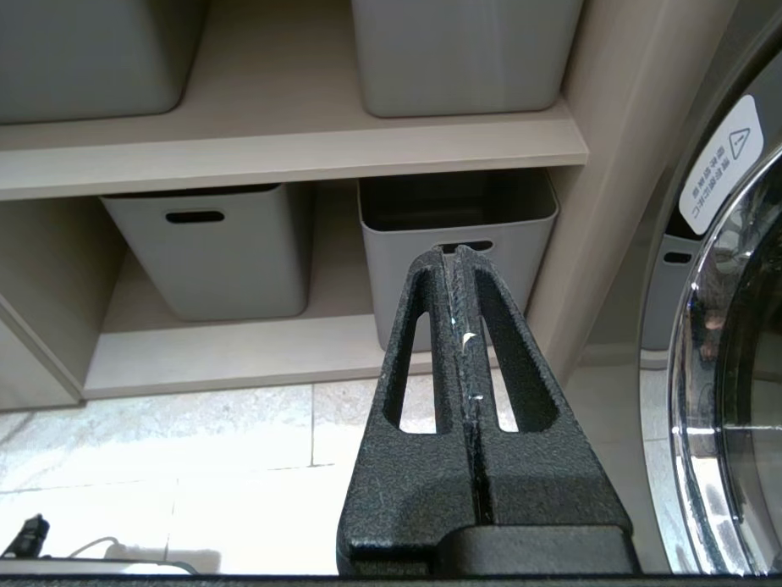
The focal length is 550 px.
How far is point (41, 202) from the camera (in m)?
0.766
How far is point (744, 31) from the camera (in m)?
0.349
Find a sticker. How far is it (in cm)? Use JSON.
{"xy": [731, 152], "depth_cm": 34.0}
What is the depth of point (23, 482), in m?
0.796
